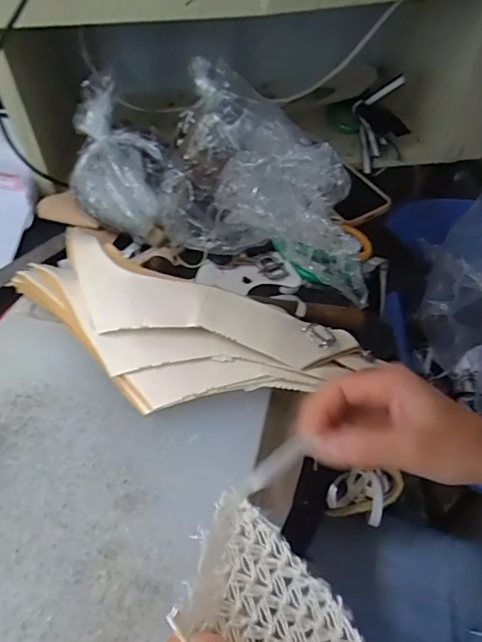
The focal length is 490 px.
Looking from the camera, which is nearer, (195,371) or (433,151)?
(195,371)

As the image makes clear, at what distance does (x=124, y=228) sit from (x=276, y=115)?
232 millimetres

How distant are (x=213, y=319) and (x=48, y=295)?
176 mm

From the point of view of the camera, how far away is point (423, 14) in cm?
58.2

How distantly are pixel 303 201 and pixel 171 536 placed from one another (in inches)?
14.12

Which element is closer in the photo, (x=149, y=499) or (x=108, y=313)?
(x=149, y=499)

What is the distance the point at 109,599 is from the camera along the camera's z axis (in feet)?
0.98

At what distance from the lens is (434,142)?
700mm

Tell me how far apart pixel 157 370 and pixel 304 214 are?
0.22 m

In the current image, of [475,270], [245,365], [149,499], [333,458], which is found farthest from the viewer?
[475,270]

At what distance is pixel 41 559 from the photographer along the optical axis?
1.036ft

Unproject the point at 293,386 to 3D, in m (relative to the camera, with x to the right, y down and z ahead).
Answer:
(0.041, 0.051, 0.382)

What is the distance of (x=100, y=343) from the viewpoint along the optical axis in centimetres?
40.8

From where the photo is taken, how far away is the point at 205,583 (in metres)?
0.21

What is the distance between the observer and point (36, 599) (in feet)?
0.99

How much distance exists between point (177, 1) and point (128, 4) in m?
0.05

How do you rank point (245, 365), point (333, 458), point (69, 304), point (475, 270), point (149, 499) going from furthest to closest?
1. point (475, 270)
2. point (69, 304)
3. point (245, 365)
4. point (149, 499)
5. point (333, 458)

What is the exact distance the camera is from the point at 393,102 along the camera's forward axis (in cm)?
69.2

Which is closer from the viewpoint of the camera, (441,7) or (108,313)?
(108,313)

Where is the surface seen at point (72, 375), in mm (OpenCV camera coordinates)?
(-144, 46, 414)

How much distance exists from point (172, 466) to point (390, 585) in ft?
0.78

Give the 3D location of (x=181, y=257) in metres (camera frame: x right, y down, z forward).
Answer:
(-0.069, -0.074, 0.565)

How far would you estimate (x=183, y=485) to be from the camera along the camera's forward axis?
34.9 centimetres
